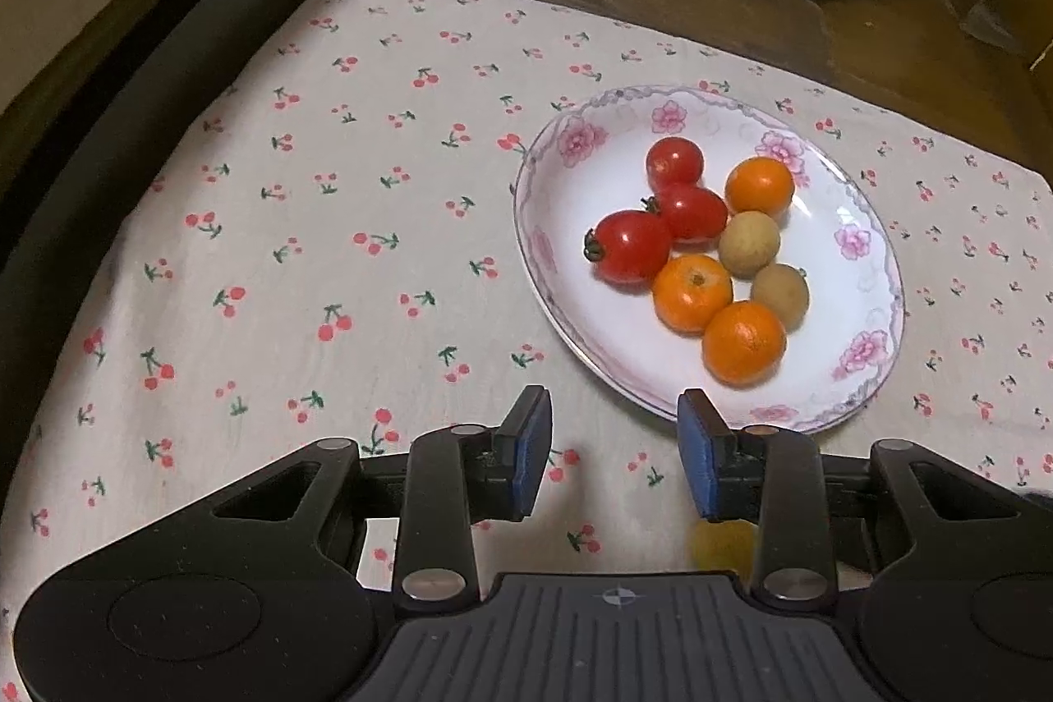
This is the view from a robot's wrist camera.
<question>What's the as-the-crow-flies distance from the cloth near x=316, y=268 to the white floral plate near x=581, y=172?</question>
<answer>My estimate is 12.6 cm.</answer>
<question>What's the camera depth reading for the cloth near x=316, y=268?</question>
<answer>The cloth near x=316, y=268 sits about 23.1 cm away.</answer>
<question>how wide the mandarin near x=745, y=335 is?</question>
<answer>3.4 cm wide.</answer>
